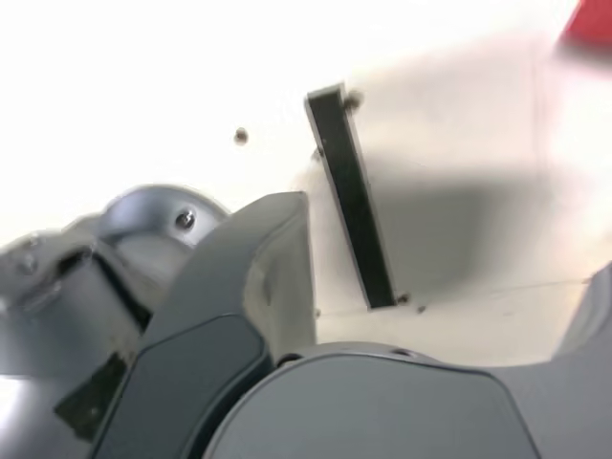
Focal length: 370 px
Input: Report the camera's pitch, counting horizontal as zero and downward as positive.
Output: 59°
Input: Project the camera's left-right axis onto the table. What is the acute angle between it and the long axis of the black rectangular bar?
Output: 72°
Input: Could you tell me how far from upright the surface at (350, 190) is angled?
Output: 90°
